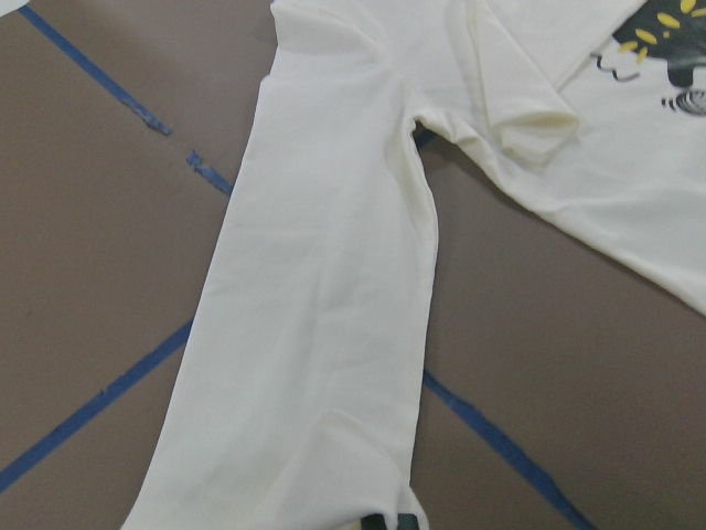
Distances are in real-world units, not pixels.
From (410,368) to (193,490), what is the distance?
0.13 metres

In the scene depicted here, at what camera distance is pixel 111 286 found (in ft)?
1.06

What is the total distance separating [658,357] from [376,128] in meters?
0.24

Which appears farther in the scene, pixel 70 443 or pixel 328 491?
pixel 70 443

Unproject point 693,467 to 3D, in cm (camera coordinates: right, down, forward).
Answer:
(16.9, 9.9, 25.3)

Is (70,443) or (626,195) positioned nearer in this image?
(70,443)

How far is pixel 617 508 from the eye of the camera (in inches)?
9.61

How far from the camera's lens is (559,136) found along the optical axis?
0.36 meters

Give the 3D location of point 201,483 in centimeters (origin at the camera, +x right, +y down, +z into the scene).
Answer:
(-7.6, 10.7, 25.6)

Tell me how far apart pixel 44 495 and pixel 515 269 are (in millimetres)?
285

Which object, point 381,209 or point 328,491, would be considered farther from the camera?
point 381,209

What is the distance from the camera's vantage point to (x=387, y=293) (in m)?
0.31

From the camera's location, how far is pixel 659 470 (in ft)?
0.83

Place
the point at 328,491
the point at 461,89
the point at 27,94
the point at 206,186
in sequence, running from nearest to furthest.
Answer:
1. the point at 328,491
2. the point at 206,186
3. the point at 461,89
4. the point at 27,94

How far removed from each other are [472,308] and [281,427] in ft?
0.41

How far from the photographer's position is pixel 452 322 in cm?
29.6

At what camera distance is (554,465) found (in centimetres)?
25.5

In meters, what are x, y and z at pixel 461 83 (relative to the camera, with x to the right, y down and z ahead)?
(0.084, -0.143, 0.397)

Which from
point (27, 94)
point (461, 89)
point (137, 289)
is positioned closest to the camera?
point (137, 289)

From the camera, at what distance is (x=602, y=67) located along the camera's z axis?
402 millimetres

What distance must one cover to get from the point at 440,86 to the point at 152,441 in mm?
317

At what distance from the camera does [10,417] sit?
0.28 meters

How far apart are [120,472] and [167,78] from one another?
12.14 inches
